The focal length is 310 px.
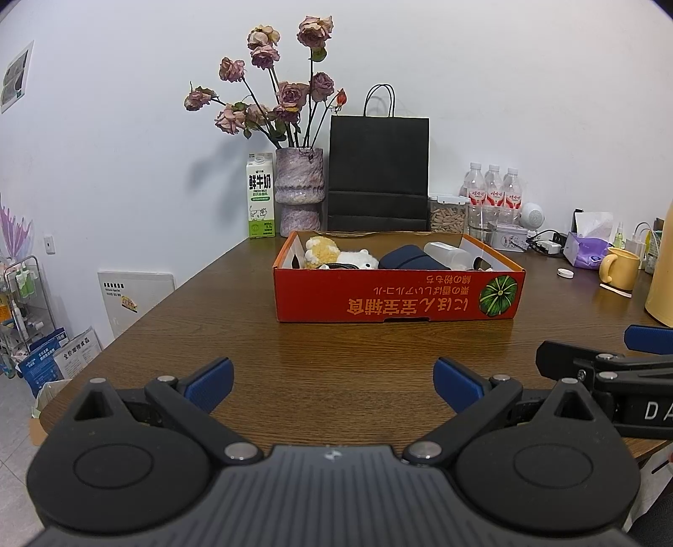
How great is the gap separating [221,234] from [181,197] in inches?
7.81

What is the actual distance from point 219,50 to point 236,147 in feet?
1.163

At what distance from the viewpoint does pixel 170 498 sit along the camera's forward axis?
0.131 feet

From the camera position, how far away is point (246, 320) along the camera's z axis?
39.9cm

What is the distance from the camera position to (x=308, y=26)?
0.472 metres

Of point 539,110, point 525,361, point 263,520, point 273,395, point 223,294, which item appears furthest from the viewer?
point 539,110

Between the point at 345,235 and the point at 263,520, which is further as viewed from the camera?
the point at 345,235

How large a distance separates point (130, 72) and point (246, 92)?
0.525 m

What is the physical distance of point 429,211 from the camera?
785 mm

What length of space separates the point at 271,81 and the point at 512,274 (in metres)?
0.835

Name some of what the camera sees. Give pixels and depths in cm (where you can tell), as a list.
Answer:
- dark blue case (406, 259): 45.2 cm
- milk carton (260, 195): 81.9 cm
- yellow-and-white plush toy (332, 254): 49.6 cm
- black paper bag (378, 172): 75.9 cm
- clear plastic bottle (448, 254)
- brown wooden tabletop (176, 336): 35.5 cm

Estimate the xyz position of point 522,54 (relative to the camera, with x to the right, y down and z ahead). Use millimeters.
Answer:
(592, -714, 660)

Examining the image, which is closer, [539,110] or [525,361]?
[525,361]

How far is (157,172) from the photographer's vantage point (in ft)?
3.009

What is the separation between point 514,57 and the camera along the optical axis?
669mm

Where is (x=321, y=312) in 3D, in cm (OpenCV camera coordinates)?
(-1.6, 3.7, 38.5)

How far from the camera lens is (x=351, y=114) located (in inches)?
31.71

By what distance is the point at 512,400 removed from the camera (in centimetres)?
7.8
